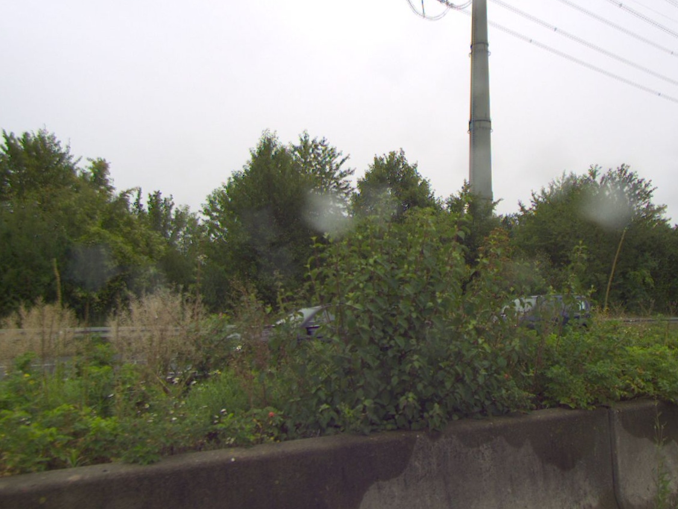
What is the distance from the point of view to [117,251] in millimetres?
21766

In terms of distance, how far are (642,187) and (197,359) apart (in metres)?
38.2

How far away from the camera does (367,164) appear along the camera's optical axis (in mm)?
39971

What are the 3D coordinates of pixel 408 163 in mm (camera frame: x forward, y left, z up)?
(39390, -4612, 5721)

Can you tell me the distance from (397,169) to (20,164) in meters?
21.6

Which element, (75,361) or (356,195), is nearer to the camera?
(75,361)

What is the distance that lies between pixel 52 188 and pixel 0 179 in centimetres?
313

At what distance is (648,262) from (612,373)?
3920 centimetres

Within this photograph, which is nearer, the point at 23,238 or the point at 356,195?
the point at 23,238

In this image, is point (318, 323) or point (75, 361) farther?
point (75, 361)

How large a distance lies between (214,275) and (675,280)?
30.9m

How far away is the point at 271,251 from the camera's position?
25.6m

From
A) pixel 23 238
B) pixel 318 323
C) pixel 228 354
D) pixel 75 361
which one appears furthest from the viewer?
pixel 23 238

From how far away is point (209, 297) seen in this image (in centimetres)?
2412

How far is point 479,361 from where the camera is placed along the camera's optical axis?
337cm

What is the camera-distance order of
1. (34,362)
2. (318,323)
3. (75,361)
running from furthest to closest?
(75,361), (34,362), (318,323)

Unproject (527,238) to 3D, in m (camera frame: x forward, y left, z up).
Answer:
(41.33, -13.18, 1.06)

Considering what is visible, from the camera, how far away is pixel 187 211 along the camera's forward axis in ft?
102

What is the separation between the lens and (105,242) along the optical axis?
2181 centimetres

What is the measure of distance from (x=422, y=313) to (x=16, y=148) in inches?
1199

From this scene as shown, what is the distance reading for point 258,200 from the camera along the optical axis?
25.3 meters

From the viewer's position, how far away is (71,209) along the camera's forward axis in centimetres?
2223

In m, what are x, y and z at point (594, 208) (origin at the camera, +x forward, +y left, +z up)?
(35.54, -15.38, 2.66)
